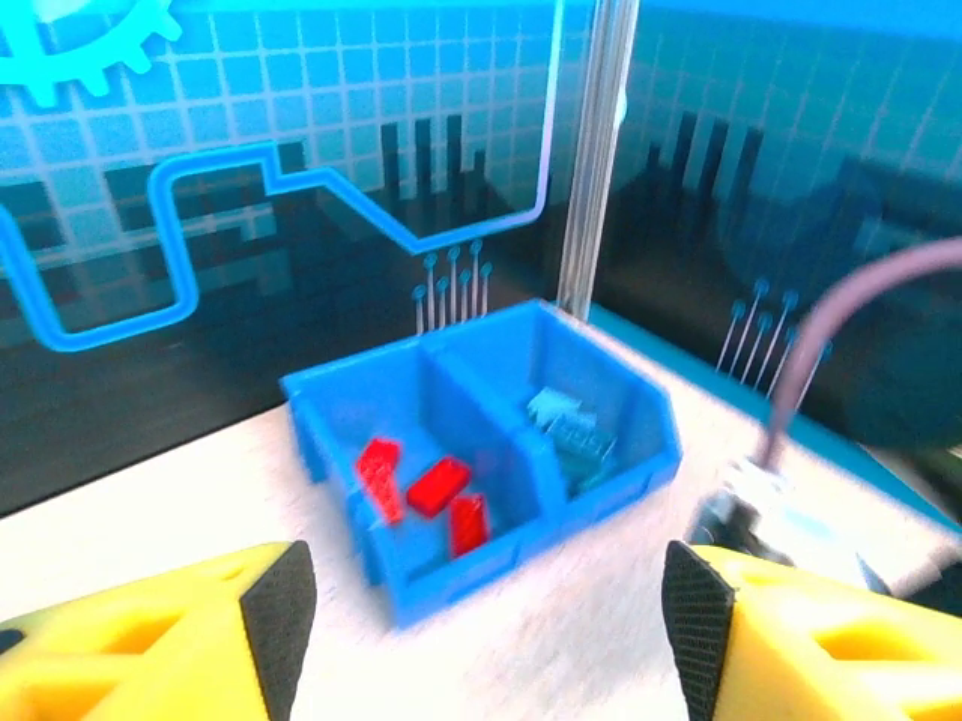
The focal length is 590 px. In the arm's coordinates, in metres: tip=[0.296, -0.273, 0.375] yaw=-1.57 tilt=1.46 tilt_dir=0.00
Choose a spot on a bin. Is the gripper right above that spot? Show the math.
Bin: pixel (451, 579)
Spot straight below the gripper: below the picture
Error right in the picture ≈ -0.013 m
Error up in the picture ≈ 0.219 m
Picture right, in the arm's axes = (cos(yaw), sin(yaw)) = (cos(-1.57), sin(-1.57)) = (0.001, -1.000)
Picture up, in the arm's axes = (-sin(yaw), cos(yaw)) = (1.000, 0.001)
Move = error right × picture right + error up × picture up = -0.013 × (0.001, -1.000) + 0.219 × (1.000, 0.001) = (0.219, 0.013) m
New position = tip + move = (0.296, -0.273) + (0.219, 0.013) = (0.515, -0.260) m
Distance to move = √(0.219² + 0.013²) = 0.219 m
Lined up (within 0.02 m)? 0.219 ≥ 0.02, so no
